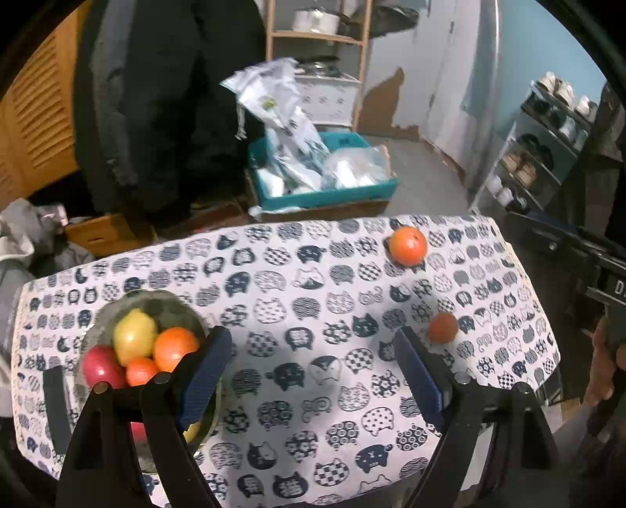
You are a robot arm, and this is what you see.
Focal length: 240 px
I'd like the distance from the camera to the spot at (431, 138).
156.3 cm.
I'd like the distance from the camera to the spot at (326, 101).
61.4 cm.
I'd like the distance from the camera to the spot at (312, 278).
35.8 cm.
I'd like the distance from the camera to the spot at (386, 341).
32.0 cm.
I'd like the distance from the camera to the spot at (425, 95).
132.8 cm.
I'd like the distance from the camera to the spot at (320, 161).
56.3 cm.
